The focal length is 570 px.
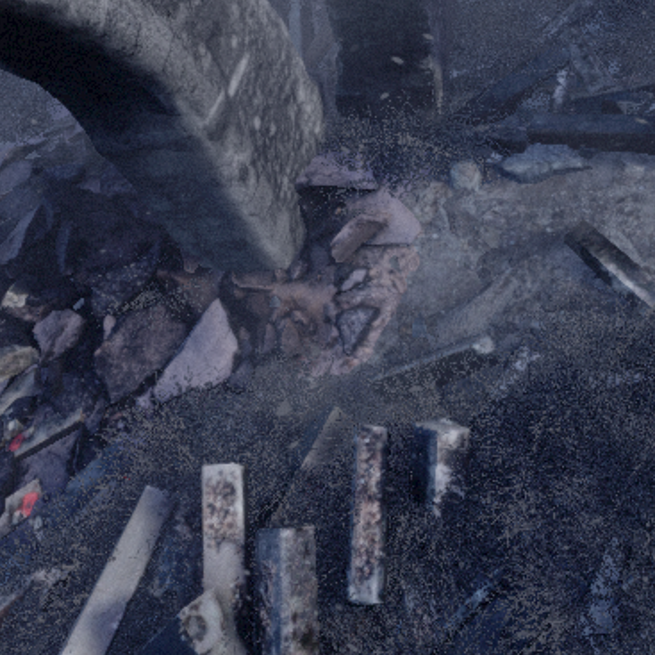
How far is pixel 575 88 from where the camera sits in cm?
444

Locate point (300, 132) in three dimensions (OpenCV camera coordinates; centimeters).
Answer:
(-21, -160, 452)

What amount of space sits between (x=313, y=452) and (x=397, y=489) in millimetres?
590

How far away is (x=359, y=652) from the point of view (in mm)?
2866

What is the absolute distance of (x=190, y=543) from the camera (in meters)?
3.27

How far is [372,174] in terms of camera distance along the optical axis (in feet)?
15.3

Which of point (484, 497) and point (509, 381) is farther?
point (509, 381)

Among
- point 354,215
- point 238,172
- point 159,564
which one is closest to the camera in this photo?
point 159,564

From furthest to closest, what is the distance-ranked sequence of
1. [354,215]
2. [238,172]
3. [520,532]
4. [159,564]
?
[354,215] → [238,172] → [159,564] → [520,532]

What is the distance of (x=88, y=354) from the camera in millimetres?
4632

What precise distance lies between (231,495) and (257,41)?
9.57ft

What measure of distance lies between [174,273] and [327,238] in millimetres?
1255

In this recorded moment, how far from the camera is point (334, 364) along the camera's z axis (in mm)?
4012

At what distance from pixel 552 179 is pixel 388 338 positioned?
1.85 m

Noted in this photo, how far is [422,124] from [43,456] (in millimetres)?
3867

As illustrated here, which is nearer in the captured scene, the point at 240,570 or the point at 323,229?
the point at 240,570

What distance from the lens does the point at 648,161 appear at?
4.12 m

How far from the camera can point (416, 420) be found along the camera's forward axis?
10.9 feet

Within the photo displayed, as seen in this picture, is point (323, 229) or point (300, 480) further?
point (323, 229)

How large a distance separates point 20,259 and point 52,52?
2.53 meters

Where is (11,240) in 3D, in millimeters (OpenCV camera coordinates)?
(-2660, -769, 4949)

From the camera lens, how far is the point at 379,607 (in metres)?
2.97

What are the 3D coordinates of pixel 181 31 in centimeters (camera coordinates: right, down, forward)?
(-79, -162, 300)
